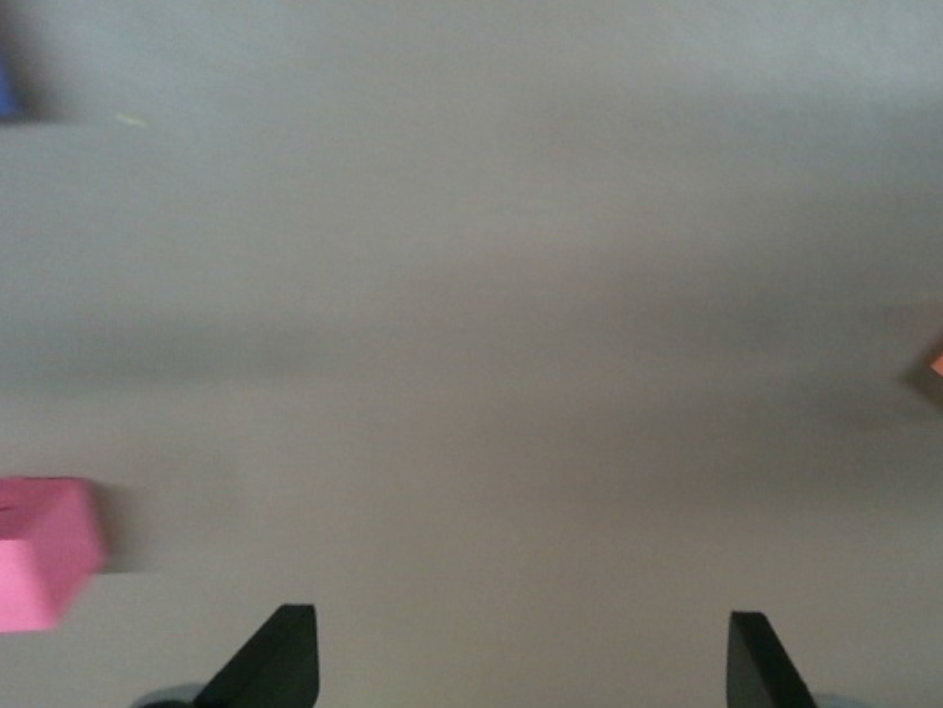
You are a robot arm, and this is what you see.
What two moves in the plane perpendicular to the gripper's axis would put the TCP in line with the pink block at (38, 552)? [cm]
26.6 cm left and 4.2 cm down
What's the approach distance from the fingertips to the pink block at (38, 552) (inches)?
7.6 in
